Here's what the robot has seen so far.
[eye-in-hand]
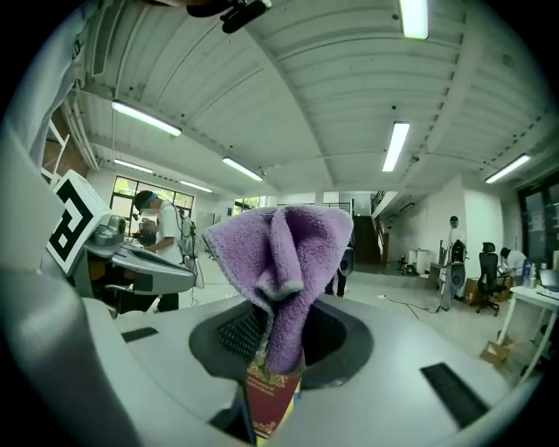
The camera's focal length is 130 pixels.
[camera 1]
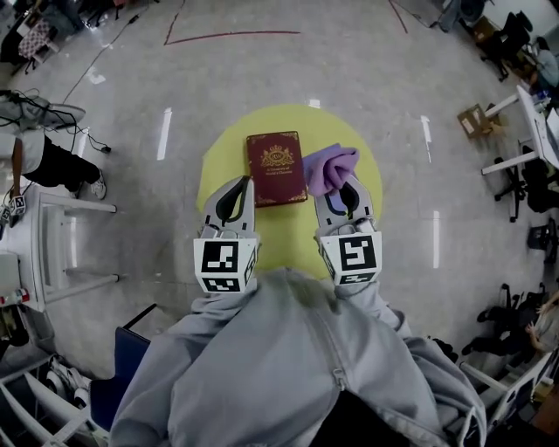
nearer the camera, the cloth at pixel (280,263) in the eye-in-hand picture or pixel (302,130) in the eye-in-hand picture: the cloth at pixel (280,263) in the eye-in-hand picture
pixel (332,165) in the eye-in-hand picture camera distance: 3.20 meters
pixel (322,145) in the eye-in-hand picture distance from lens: 2.52 meters
